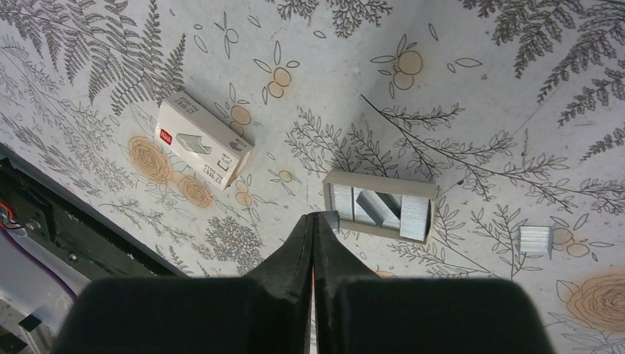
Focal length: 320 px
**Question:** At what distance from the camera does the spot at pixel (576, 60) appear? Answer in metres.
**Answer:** 0.110 metres.

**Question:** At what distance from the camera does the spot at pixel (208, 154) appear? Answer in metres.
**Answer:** 0.182 metres.

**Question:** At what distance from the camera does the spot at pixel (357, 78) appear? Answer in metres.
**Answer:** 0.143 metres.

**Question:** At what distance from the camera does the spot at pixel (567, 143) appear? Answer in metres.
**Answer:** 0.125 metres.

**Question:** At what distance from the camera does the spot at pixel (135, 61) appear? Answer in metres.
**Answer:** 0.188 metres.

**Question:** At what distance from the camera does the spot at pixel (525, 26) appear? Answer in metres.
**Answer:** 0.111 metres.

